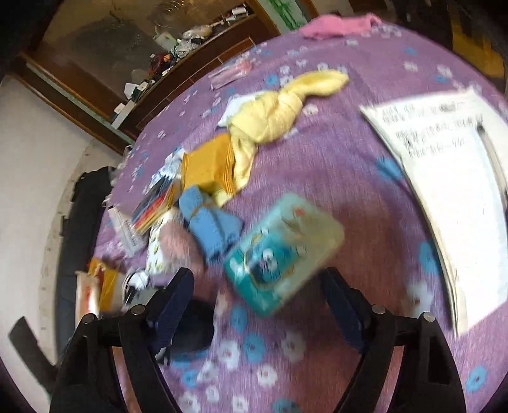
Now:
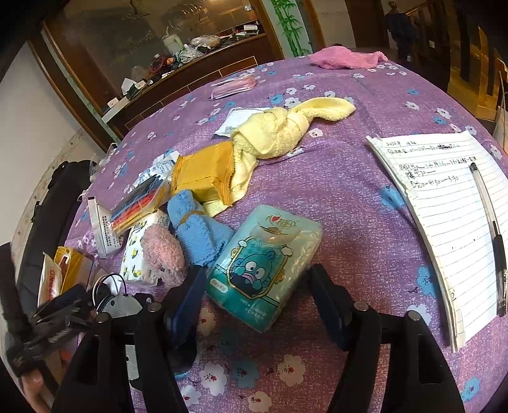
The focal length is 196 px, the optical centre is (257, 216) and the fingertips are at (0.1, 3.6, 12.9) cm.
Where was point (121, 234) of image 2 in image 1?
[143, 233]
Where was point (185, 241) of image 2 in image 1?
[197, 233]
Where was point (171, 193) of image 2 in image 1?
[182, 189]
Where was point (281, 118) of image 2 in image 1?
[269, 103]
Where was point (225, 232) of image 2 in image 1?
[231, 220]
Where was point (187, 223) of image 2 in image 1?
[197, 216]
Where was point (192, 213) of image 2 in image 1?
[201, 206]
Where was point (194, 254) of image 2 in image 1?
[205, 243]
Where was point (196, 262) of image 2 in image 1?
[207, 250]
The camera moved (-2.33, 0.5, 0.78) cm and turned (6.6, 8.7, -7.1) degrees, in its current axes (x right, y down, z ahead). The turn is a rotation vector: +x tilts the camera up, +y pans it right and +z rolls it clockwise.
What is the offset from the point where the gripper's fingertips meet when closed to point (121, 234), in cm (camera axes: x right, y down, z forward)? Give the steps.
Match in image 1: (143, 233)
Lens distortion: too large to triangulate
Depth: about 20.2 cm
Right of the camera: about -17.2 cm
Down from the camera: about 2.2 cm
Offset = (right, down, depth) - fingertips = (-17.2, 2.2, 20.2) - (0.1, 3.6, 12.9) = (-17.3, -1.4, 7.3) cm
Would the fingertips close on that exact spot? no
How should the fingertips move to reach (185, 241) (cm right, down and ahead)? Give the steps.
Match in image 1: (197, 233)
Lens distortion: small
Without the rotation = (197, 233) rotated by (-6.6, -8.7, 7.1) degrees = (158, 248)
Parallax in x = 158 - 185 = -27 px
Pixels from centre = 158 - 257 = -99 px
Depth = (focal length * move right - pixels from centre * move ahead) / parallax = (196 * (-2.33) - (-99) * 0.78) / (-27) = (-456.68 - (-77.22)) / (-27) = -379.46 / (-27) = 14.1 cm
Right of the camera: about -5.5 cm
Down from the camera: about 1.9 cm
Offset = (right, down, depth) - fingertips = (-5.5, 1.9, 14.1) - (0.1, 3.6, 12.9) = (-5.6, -1.7, 1.2) cm
Would the fingertips close on that exact spot? no
